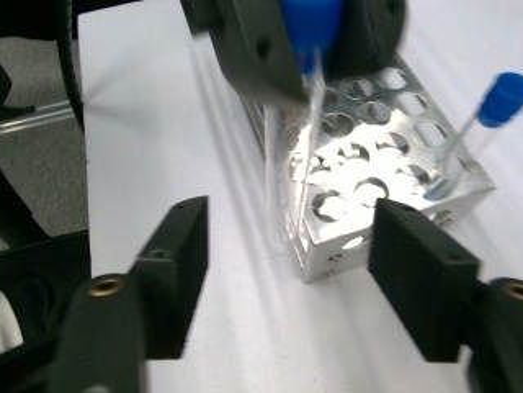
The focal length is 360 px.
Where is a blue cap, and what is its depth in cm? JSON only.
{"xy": [514, 90], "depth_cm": 14.5}
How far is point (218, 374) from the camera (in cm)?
21.8
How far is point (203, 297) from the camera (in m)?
0.241
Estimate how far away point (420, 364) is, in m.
0.212
